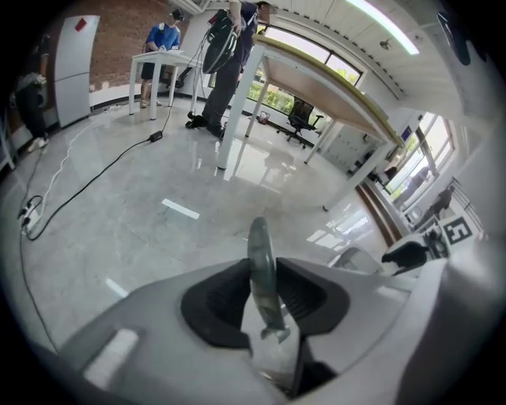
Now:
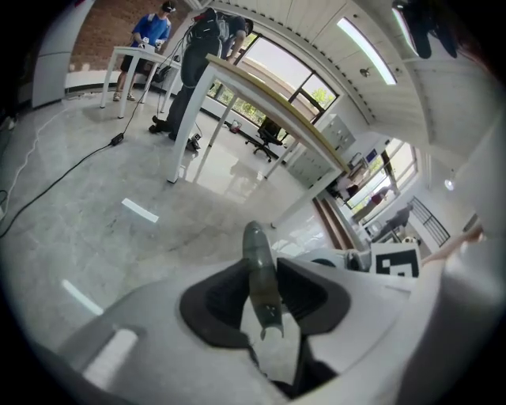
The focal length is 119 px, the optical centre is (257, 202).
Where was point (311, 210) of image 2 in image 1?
[354, 196]
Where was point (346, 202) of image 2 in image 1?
[385, 187]
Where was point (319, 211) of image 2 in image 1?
[361, 196]
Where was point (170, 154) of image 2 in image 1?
[212, 145]
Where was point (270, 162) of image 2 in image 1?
[305, 148]
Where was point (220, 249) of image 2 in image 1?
[284, 231]
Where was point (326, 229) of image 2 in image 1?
[371, 214]
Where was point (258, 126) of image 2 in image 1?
[286, 115]
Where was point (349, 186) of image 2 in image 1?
[387, 168]
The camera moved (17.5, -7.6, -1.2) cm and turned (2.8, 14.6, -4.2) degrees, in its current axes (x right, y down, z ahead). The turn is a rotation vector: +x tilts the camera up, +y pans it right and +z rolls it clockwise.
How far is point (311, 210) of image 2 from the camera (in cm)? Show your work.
In image 1: (354, 196)
Lens distortion: too large to triangulate
Estimated depth ≈ 203.3 cm
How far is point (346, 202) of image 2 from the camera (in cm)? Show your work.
In image 1: (385, 187)
Lens distortion: too large to triangulate
Estimated depth ≈ 450.7 cm
